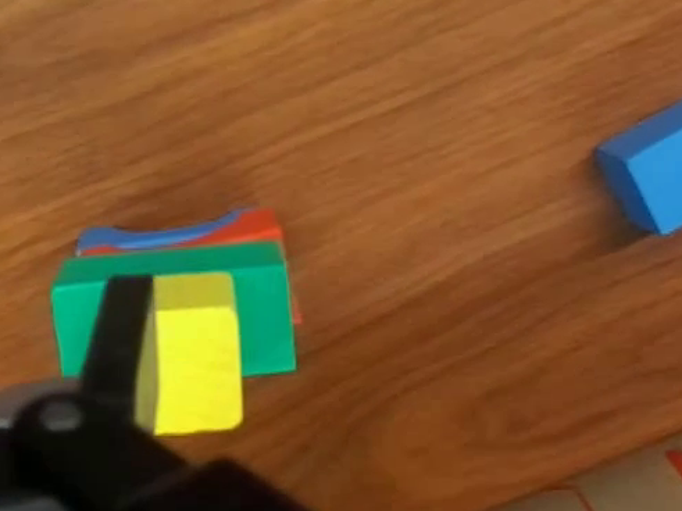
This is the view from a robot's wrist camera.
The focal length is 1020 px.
How far from the camera would you say the spot at pixel (292, 153) is?
A. 33.9 cm
B. 69.6 cm

A

Distance, the spot at pixel (292, 153) to the spot at pixel (552, 210)?
A. 9.1 cm
B. 16.3 cm

A

What is the distance between the camera and the spot at pixel (411, 25)?
A. 79.5 cm
B. 33.4 cm
C. 51.5 cm

B

What's the z-distance of the spot at pixel (511, 372) from the camera?
A. 36.7 cm
B. 22.8 cm

A

